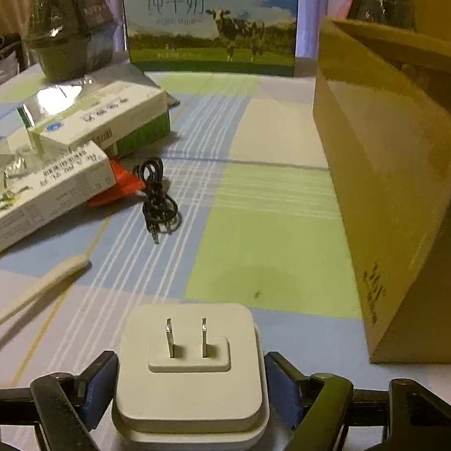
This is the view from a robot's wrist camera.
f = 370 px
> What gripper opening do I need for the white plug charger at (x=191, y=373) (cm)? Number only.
5.0
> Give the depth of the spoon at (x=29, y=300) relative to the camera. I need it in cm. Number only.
21.7
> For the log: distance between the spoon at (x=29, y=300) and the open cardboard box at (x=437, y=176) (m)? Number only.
0.226
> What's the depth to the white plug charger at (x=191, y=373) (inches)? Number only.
4.7
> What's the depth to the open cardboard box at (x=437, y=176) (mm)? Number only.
110
